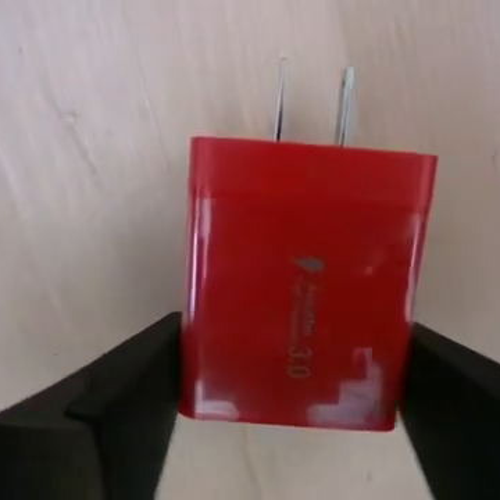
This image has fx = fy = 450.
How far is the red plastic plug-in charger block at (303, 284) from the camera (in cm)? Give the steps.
Actual size ≈ 5.5 cm
Edges: (292, 425), (314, 145)
Apparent size = √((314 − 292)² + (425 − 145)²) = 281 px
Depth = focal length × actual size / apparent size = 450 × 5.5 / 281 = 8.8 cm
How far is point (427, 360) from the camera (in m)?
0.085
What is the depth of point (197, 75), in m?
0.107
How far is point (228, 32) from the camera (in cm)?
10.5
